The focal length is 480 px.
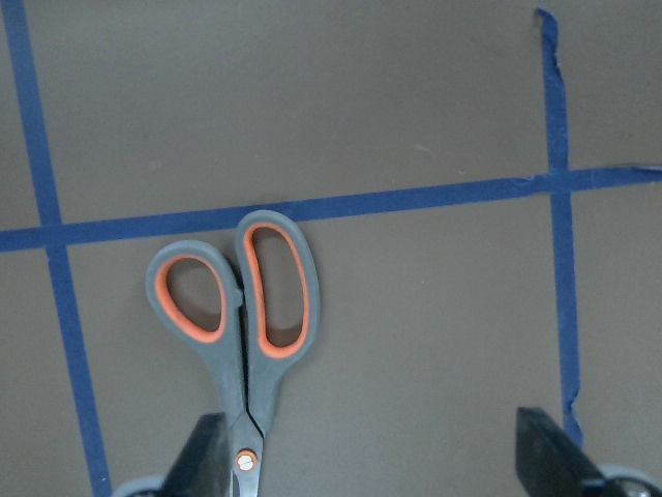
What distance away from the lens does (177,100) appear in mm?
219

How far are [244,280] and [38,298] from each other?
0.100 meters

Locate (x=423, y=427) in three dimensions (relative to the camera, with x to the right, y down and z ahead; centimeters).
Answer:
(4.6, 8.9, 24.1)

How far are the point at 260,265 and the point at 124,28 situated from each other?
0.122 meters

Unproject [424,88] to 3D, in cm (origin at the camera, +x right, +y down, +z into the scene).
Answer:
(4.2, -7.4, 22.0)

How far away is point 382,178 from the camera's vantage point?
225 mm

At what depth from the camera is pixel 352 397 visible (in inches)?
9.41

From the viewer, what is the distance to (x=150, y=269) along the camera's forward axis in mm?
223

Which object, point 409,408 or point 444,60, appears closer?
point 444,60

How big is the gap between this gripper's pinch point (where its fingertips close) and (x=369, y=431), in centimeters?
8.8

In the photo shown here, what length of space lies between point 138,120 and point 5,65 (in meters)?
0.063

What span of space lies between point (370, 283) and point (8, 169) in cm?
17.6

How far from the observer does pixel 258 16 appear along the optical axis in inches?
8.44

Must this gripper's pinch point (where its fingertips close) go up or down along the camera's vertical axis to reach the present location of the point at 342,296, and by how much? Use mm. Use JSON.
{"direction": "up", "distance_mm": 35}

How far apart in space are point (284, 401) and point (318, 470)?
41 millimetres

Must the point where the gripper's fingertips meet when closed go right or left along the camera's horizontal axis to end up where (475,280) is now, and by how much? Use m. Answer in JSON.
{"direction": "right", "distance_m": 0.057}

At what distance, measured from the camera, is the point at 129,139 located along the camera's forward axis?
22.0 centimetres

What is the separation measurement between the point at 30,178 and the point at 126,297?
0.070m

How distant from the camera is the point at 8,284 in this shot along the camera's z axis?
227 mm

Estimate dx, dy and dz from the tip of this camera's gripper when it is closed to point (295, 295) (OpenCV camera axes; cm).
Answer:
(-3.0, -3.6, 7.1)

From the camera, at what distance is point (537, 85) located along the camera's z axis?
220mm

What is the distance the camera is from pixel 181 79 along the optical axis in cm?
21.7

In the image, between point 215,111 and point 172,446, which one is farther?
point 172,446

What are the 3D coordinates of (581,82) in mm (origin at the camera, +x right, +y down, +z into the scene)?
(115, -77, 220)

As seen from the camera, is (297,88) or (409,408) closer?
(297,88)
